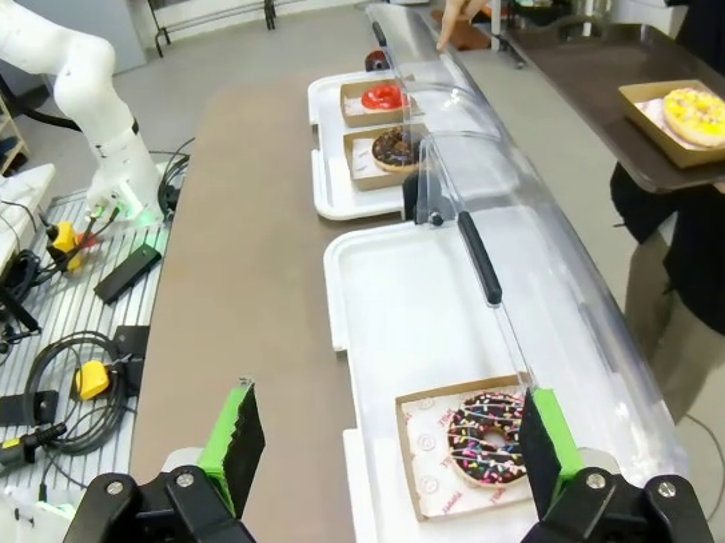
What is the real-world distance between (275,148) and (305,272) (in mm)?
320

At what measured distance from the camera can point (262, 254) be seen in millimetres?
685

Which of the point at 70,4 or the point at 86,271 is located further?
the point at 70,4

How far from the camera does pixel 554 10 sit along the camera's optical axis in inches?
105.07

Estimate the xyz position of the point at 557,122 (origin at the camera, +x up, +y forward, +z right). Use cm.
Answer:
(80.5, 237.4, 104.6)

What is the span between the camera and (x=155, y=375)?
0.567m

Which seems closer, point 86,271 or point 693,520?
point 693,520

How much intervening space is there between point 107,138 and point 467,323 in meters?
0.795

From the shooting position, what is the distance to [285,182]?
0.791m

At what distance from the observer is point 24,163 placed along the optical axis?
293.2 centimetres

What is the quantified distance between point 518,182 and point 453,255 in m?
0.179

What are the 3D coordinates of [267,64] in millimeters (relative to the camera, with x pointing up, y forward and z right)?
(1465, 3170, -672)

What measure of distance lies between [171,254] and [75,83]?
0.396m

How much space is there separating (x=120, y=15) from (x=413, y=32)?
371.8 cm

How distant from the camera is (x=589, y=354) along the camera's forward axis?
50.4 centimetres

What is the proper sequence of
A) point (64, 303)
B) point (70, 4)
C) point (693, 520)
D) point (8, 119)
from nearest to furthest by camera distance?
point (693, 520) < point (64, 303) < point (8, 119) < point (70, 4)

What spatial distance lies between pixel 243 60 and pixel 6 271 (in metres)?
2.834

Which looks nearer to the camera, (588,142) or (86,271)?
(86,271)

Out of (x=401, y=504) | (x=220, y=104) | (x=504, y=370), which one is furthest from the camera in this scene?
(x=220, y=104)

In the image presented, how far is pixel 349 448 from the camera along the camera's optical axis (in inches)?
17.88

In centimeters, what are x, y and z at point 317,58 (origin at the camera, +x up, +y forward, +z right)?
(147.8, 312.0, -31.5)

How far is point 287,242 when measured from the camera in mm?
695

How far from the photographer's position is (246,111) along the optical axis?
0.976 metres
